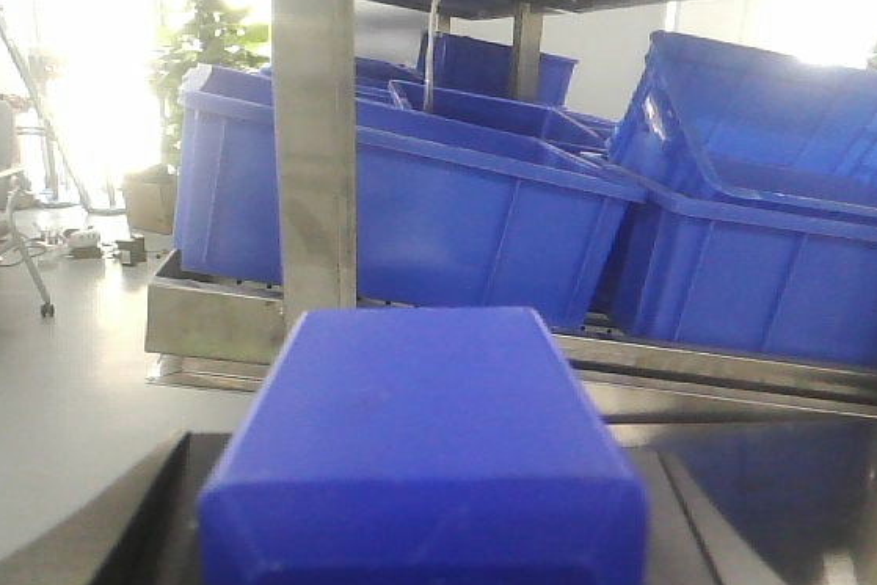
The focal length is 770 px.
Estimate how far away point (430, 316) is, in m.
0.115
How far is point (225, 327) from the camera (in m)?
0.711
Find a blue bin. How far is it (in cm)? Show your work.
Pixel: (422, 513)
Endpoints: (200, 524), (645, 524)
Size in pixels = 645 - 200 = 445 px
Physical size ≈ 4.2 cm
Depth = focal length · physical size / size in pixels = 770 · 4.2 / 445 = 7.3 cm
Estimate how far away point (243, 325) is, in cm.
71.1
